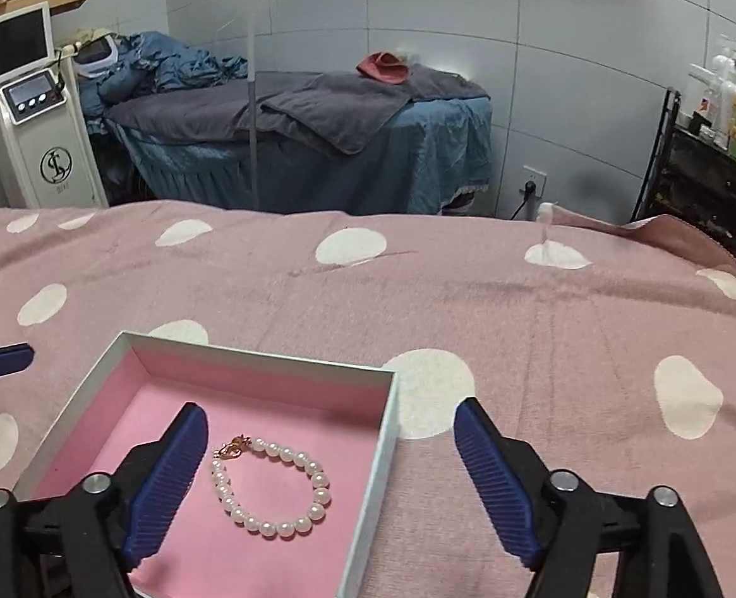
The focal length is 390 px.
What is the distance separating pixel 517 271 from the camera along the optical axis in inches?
12.56

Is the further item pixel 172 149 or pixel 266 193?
pixel 172 149

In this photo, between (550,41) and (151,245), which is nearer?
(151,245)

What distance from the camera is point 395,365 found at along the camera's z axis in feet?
0.868

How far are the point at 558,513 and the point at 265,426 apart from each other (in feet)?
0.658

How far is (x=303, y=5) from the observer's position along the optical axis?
4.383ft

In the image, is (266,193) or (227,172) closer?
(266,193)

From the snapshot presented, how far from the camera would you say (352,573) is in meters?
0.132

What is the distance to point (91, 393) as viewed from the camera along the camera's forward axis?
0.208m

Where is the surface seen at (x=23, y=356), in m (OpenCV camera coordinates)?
(-0.178, 0.030, 0.141)

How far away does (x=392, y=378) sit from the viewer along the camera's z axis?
19.6cm

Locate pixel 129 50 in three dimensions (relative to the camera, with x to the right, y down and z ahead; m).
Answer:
(-1.107, -1.211, 1.311)

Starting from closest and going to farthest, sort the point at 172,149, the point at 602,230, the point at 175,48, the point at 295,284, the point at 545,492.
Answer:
the point at 545,492, the point at 295,284, the point at 602,230, the point at 172,149, the point at 175,48

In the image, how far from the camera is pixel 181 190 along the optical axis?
3.947 feet

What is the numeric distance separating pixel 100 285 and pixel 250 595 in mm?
346

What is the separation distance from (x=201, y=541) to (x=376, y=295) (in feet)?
0.739

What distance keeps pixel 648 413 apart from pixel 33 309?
22.62 inches

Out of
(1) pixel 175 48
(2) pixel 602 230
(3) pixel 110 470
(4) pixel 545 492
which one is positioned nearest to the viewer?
(4) pixel 545 492

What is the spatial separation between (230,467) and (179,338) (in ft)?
0.442

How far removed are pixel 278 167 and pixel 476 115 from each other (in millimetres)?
529

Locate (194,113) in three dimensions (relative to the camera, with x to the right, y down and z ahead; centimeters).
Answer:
(-53.0, -58.6, 102.9)

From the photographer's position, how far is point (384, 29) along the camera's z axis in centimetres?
120.7

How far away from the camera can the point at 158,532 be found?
0.069 m
